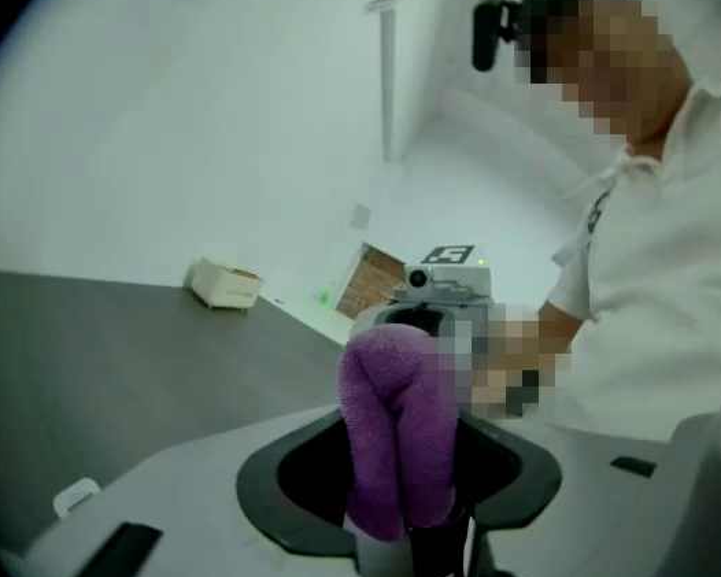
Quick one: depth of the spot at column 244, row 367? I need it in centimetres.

42.2 cm

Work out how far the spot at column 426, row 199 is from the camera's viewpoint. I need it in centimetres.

187.9 cm

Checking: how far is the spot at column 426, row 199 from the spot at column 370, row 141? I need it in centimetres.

84.0 cm

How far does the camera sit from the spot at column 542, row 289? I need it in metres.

1.646 m

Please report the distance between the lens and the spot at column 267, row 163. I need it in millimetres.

704 mm

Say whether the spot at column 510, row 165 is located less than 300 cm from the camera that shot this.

Yep

